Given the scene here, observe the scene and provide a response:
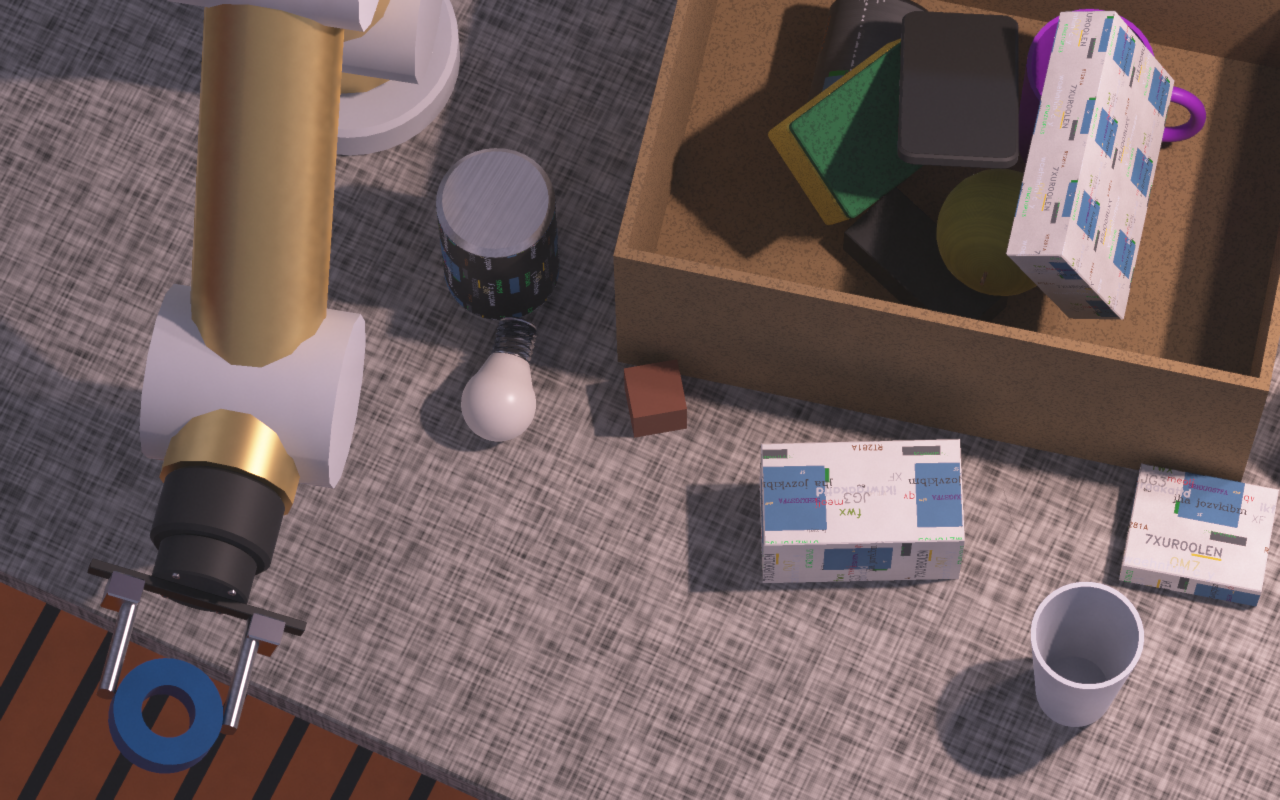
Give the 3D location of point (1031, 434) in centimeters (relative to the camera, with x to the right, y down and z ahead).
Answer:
(24.5, 2.2, 297.0)

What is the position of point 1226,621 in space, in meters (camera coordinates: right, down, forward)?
(0.364, 0.138, 2.947)

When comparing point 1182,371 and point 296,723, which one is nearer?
point 1182,371

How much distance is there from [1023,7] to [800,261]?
22.7 centimetres

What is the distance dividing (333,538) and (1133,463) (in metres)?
0.504

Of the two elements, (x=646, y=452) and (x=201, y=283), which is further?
(x=646, y=452)

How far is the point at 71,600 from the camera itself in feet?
9.714

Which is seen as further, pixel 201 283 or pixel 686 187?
pixel 686 187

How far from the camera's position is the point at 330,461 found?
2.828 metres

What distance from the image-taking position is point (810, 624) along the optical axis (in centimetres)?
294.9

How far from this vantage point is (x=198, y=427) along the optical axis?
2.813m

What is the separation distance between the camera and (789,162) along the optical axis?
9.691 ft

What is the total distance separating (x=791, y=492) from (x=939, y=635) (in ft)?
0.443

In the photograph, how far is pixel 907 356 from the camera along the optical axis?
2.898 meters

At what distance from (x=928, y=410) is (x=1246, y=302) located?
8.77 inches

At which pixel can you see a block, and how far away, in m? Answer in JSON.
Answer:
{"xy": [655, 398], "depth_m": 2.969}

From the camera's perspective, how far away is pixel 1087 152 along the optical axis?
112.06 inches

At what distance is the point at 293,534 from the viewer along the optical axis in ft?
9.759
